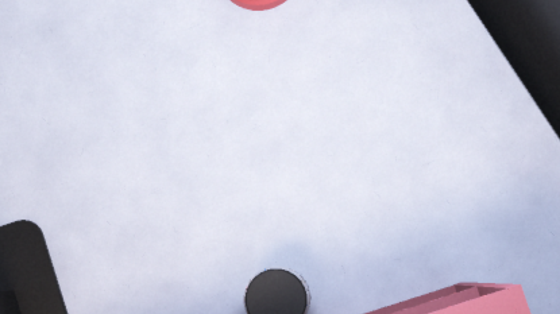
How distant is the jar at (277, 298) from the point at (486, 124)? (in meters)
About 0.348 meters, straight-line.

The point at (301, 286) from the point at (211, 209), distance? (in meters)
Straight line: 0.191 meters.

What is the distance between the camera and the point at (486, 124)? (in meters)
Roughly 1.254 meters from the viewpoint.

